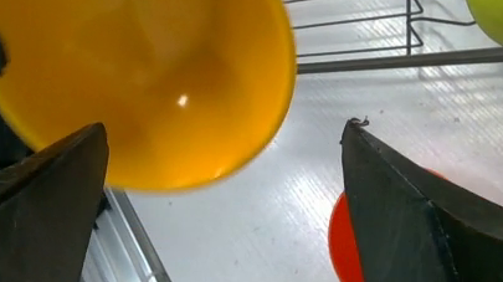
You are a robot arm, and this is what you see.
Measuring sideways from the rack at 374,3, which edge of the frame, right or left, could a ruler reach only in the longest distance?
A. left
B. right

A. left

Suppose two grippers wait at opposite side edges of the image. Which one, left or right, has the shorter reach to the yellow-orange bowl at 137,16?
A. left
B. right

A. left

